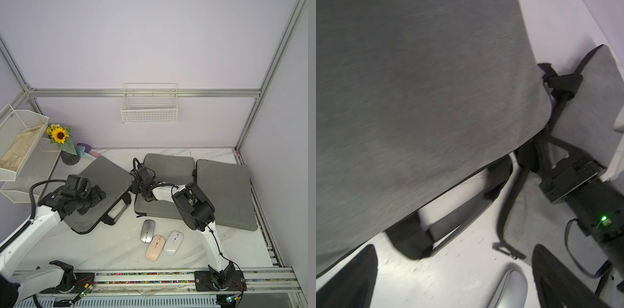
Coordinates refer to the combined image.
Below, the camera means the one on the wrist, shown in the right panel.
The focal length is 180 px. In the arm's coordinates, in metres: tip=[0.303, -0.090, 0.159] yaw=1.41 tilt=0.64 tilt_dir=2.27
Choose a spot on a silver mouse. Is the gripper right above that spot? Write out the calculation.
Silver mouse: at (509, 291)
Spot straight below the gripper: (414, 203)
Offset right in the picture: about 0.157 m
Offset up in the picture: about -0.157 m
Picture right, in the arm's axes = (cos(yaw), sin(yaw)) = (cos(1.41), sin(1.41)) = (0.160, 0.987)
Picture up, in the arm's axes = (-sin(yaw), cos(yaw)) = (-0.987, 0.160)
Move = offset right * picture right + offset up * picture up = 0.157 * (0.160, 0.987) + (-0.157) * (-0.987, 0.160) = (0.180, 0.130) m
Goal = tip + move = (0.303, -0.090) + (0.180, 0.130) = (0.483, 0.040) m
Length of the move = sqrt(0.180^2 + 0.130^2) = 0.222 m
Lined up (within 0.02 m)? 0.222 >= 0.02, so no
